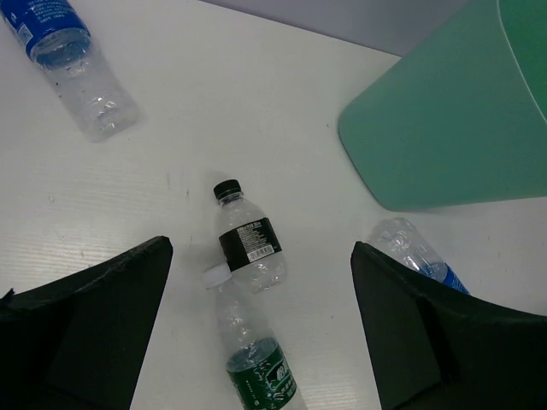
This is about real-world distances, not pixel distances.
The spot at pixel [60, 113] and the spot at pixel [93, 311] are 0.36 m apart.
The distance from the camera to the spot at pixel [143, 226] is 0.38 m.
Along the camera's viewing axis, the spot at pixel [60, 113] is 0.37 m out.
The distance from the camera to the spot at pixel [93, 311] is 0.09 m.
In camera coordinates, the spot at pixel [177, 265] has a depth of 0.39 m.
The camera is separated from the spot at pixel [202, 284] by 0.40 m.
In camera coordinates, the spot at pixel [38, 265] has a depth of 0.34 m.
